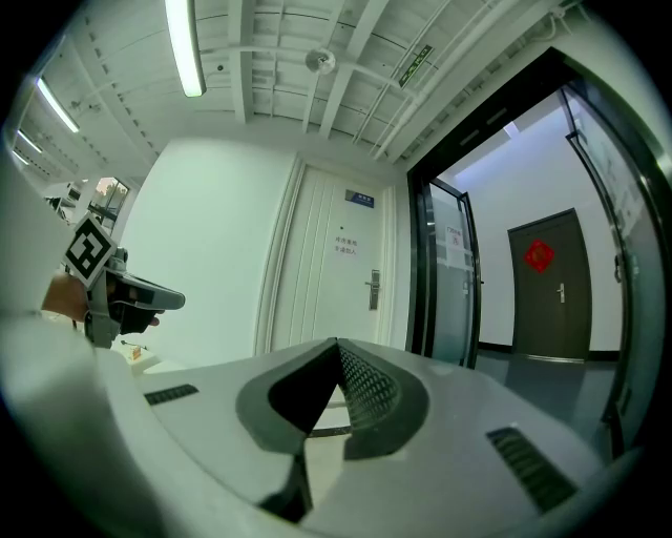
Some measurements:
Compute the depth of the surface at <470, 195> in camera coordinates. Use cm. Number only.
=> 226.5
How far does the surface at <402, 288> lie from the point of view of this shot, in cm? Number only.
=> 134.5
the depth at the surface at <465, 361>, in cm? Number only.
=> 123.8
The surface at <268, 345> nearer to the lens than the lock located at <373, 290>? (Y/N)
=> Y
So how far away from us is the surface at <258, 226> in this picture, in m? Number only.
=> 1.080
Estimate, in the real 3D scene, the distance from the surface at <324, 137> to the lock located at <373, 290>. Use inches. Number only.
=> 63.9
